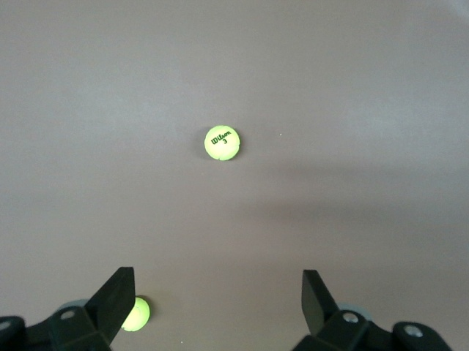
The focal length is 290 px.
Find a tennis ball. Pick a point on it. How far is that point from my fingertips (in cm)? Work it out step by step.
Where the fingertips would meet: pixel (218, 285), depth ≈ 16.4 cm
Tennis ball: pixel (222, 139), depth ≈ 53.4 cm
Ahead = object depth − fingertip depth = 53.4 − 16.4 = 37.0 cm
Right of the fingertips ≈ -1.7 cm
Down from the fingertips ≈ -13.6 cm
Total distance = √(ahead² + right² + down²) = √(37.0² + (-1.7)² + (-13.6)²) = 39.5 cm
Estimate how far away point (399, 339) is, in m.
0.094
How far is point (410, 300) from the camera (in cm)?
65.2
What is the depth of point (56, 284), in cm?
63.7
